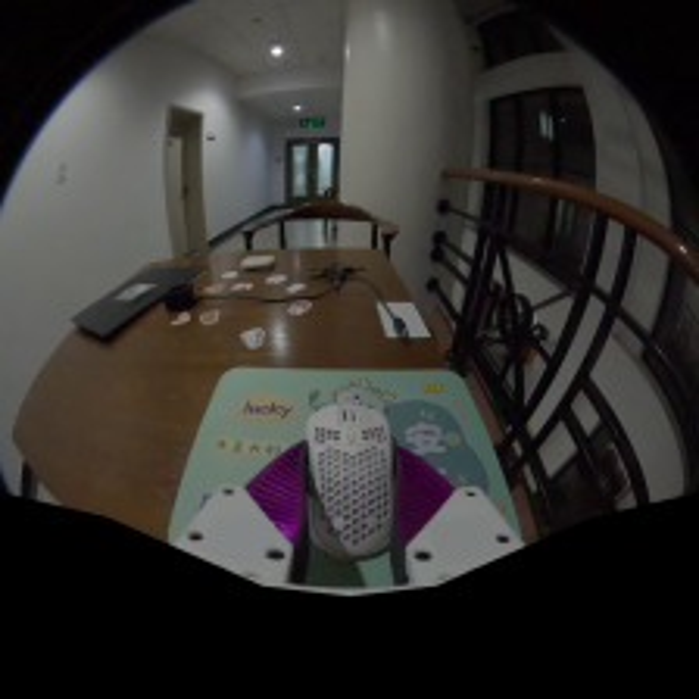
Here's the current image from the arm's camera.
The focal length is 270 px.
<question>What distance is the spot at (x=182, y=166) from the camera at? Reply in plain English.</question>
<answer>Close to 249 cm.</answer>
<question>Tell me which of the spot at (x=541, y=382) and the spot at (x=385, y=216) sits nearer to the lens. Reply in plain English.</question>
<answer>The spot at (x=541, y=382), by the look of it.</answer>
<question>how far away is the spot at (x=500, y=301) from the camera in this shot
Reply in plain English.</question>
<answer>The camera is 85 cm from the spot at (x=500, y=301).</answer>
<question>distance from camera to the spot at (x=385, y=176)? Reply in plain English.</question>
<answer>About 128 cm from the camera.</answer>
